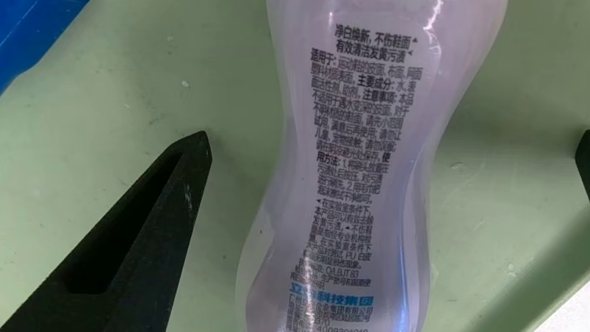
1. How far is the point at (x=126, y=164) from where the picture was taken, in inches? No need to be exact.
5
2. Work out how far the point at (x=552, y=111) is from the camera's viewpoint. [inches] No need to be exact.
4
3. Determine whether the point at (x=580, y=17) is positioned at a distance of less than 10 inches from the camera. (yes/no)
yes
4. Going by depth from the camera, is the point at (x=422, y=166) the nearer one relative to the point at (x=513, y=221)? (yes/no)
yes
